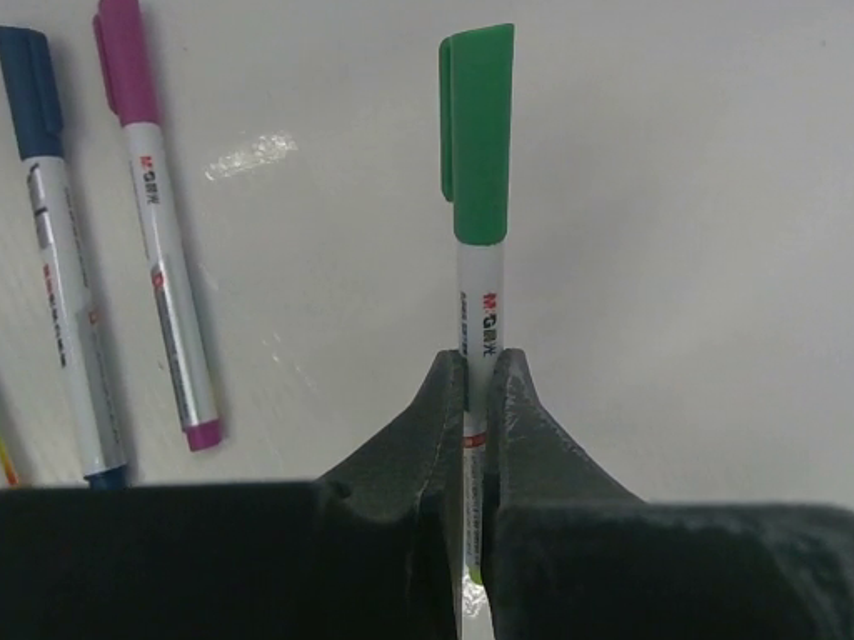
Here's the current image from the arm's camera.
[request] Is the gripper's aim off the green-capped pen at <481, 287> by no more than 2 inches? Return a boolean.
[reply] True
